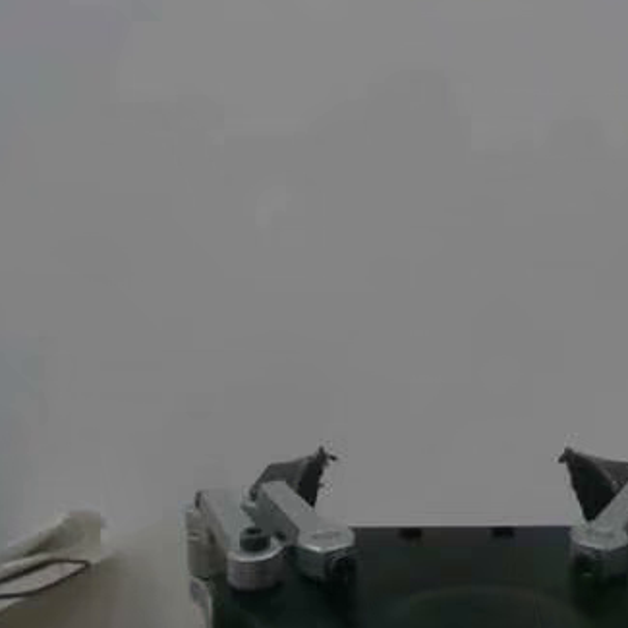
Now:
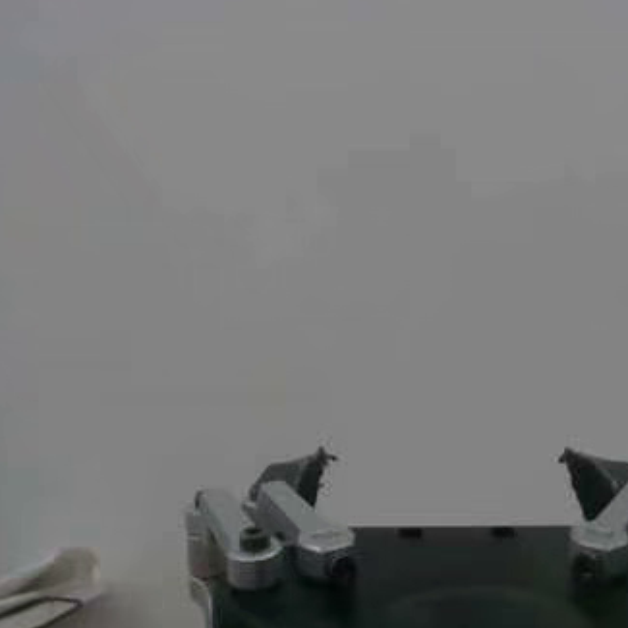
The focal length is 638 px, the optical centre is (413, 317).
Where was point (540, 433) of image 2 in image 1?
[544, 393]
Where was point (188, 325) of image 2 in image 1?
[189, 289]
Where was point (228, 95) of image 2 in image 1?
[226, 55]
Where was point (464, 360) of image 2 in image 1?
[468, 320]
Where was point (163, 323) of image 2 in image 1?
[164, 287]
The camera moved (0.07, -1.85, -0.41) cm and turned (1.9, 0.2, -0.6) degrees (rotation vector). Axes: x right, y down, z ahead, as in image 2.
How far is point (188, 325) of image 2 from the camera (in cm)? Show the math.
Same point in image 1: (189, 289)
Lens distortion: small
Corrected for the turn = (189, 289) rotated by (-1.9, -0.2, 0.6) degrees = (187, 308)
Disparity in y = 308 - 325 = -17 px
Pixels from centre = 308 - 317 = -9 px
Depth = (focal length · move down - pixels from centre · move ahead) / disparity = (638 · (-1.85) - (-9) · (-0.41)) / (-17) = (-1180.3 - 3.69) / (-17) = -1183.99 / (-17) = 69.6 cm
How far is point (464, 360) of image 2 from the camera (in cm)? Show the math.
Same point in image 1: (468, 320)
Lens distortion: small
Corrected for the turn = (468, 320) rotated by (-1.9, -0.2, 0.6) degrees = (466, 342)
Disparity in y = 342 - 360 = -18 px
Pixels from centre = 342 - 317 = 25 px
Depth = (focal length · move down - pixels from centre · move ahead) / disparity = (638 · (-1.85) - 25 · (-0.41)) / (-18) = (-1180.3 - (-10.25)) / (-18) = -1170.05 / (-18) = 65.0 cm
